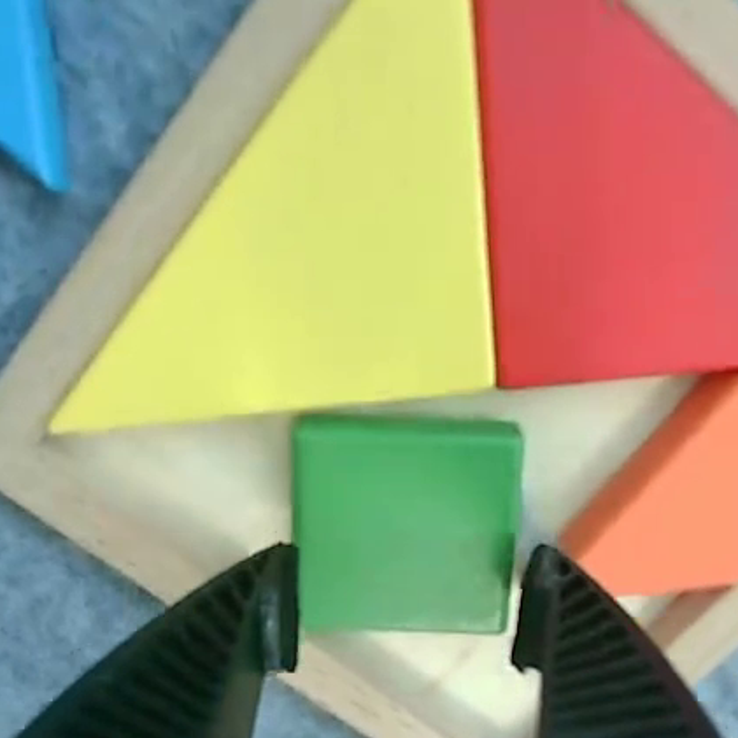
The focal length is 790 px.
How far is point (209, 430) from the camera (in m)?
0.125
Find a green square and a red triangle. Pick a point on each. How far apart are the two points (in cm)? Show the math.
Green square: pixel (407, 523), depth ≈ 12.4 cm
Red triangle: pixel (647, 191), depth ≈ 10.9 cm
Gap across the image ≈ 5.7 cm
Depth gap = 12.4 - 10.9 = 1.5 cm
Distance = sqrt(gap across the image^2 + depth gap^2) = sqrt(5.7^2 + 1.5^2) = 5.9 cm
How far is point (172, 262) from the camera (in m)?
0.112
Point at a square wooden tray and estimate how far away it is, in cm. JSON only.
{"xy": [104, 512], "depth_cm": 12.6}
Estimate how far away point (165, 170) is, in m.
0.109
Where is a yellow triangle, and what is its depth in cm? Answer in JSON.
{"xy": [335, 263], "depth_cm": 11.2}
